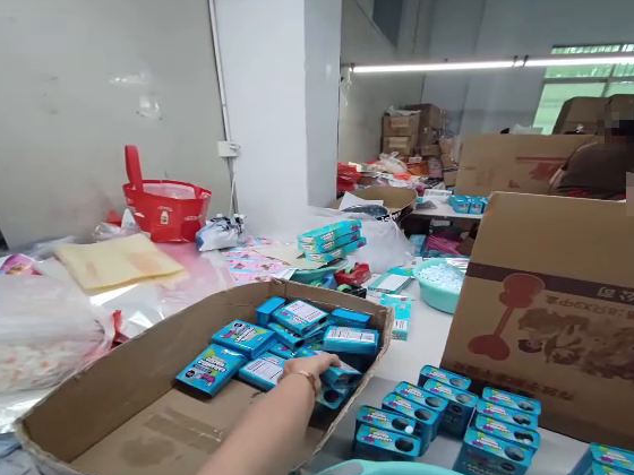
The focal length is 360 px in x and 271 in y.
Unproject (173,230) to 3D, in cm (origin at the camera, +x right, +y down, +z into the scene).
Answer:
(-44.2, -2.3, 115.0)

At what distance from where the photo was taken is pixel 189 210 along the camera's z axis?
1.148 metres

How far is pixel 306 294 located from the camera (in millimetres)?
829

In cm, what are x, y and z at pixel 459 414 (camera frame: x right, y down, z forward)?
(22.6, 37.5, 51.6)

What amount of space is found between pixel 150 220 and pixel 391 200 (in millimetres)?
1338

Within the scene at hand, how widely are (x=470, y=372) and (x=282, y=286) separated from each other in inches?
18.63

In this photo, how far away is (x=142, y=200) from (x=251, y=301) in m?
0.554

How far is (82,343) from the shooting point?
711 mm

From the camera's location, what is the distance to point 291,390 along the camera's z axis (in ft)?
1.285

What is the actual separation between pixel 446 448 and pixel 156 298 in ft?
2.395

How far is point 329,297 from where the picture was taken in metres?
0.806

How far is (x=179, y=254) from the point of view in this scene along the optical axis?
1.108 metres

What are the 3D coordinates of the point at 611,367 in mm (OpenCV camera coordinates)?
(432, 254, 468)

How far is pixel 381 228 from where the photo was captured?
4.486 ft

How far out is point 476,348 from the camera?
561 millimetres

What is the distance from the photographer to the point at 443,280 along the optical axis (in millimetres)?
997
